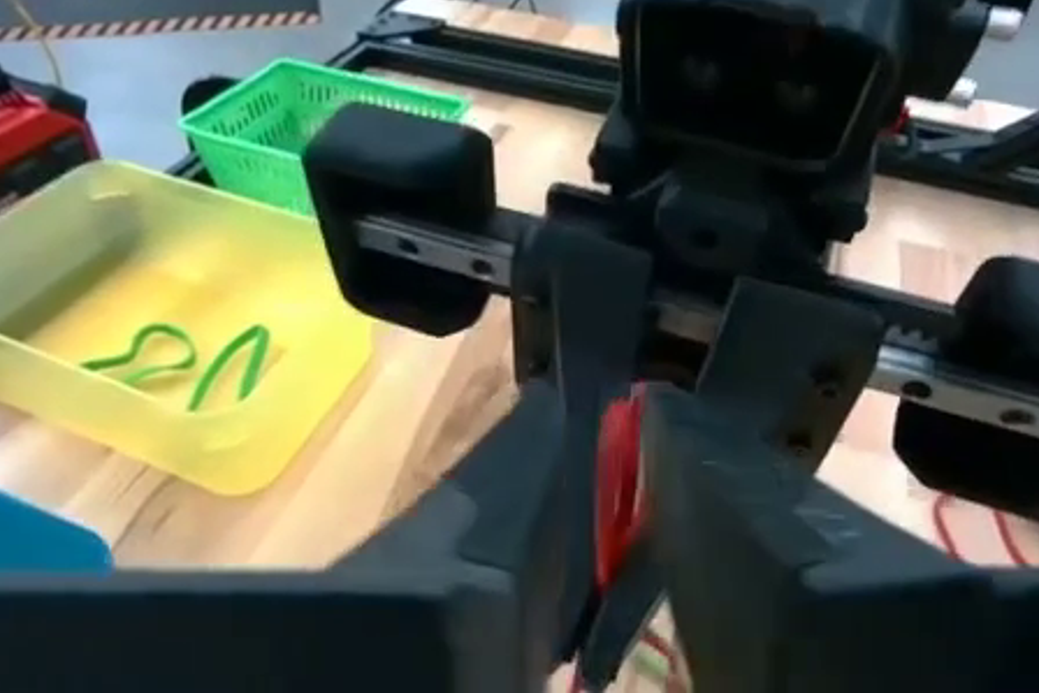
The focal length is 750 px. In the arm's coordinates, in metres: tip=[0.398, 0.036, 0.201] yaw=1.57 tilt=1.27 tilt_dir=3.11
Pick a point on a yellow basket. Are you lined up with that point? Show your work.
Yellow basket: pixel (128, 251)
Going straight down, the gripper lands at: (581, 539)
Offset right in the image ≈ -0.232 m
Offset up in the image ≈ 0.278 m
Image right, in the arm's axes = (cos(yaw), sin(yaw)) = (cos(1.57), sin(1.57)) = (0.001, 1.000)
Image up, in the arm's axes = (-sin(yaw), cos(yaw)) = (-1.000, 0.001)
Move = offset right × image right + offset up × image up = -0.232 × (0.001, 1.000) + 0.278 × (-1.000, 0.001) = (-0.278, -0.232) m
Target = tip + move = (0.398, 0.036) + (-0.278, -0.232) = (0.120, -0.196) m
Length of the move = √((-0.278)² + (-0.232)²) = 0.362 m
Lined up (within 0.02 m)? 0.362 ≥ 0.02, so no
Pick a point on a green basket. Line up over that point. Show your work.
Green basket: pixel (253, 158)
Going straight down, the gripper lands at: (581, 539)
Offset right in the image ≈ -0.169 m
Offset up in the image ≈ 0.328 m
Image right, in the arm's axes = (cos(yaw), sin(yaw)) = (cos(1.57), sin(1.57)) = (0.001, 1.000)
Image up, in the arm's axes = (-sin(yaw), cos(yaw)) = (-1.000, 0.001)
Move = offset right × image right + offset up × image up = -0.169 × (0.001, 1.000) + 0.328 × (-1.000, 0.001) = (-0.328, -0.169) m
Target = tip + move = (0.398, 0.036) + (-0.328, -0.169) = (0.070, -0.133) m
Length of the move = √((-0.328)² + (-0.169)²) = 0.369 m
Lined up to begin with (within 0.02 m)? 0.369 ≥ 0.02, so no
